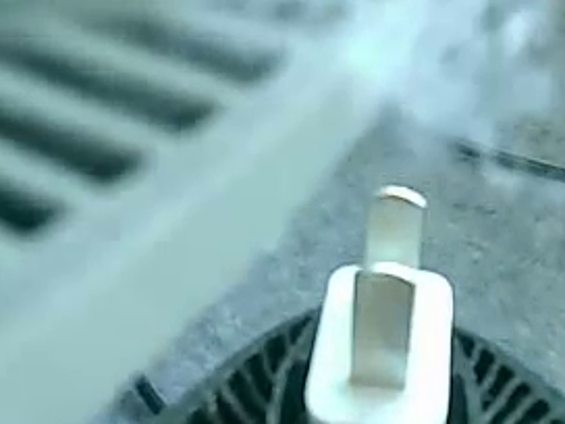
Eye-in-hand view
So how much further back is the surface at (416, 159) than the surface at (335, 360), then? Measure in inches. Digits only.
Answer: 8.9
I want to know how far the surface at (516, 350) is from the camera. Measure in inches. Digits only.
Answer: 11.9
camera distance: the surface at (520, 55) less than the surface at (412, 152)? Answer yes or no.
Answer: No.
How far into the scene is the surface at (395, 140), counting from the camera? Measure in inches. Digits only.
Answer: 13.5
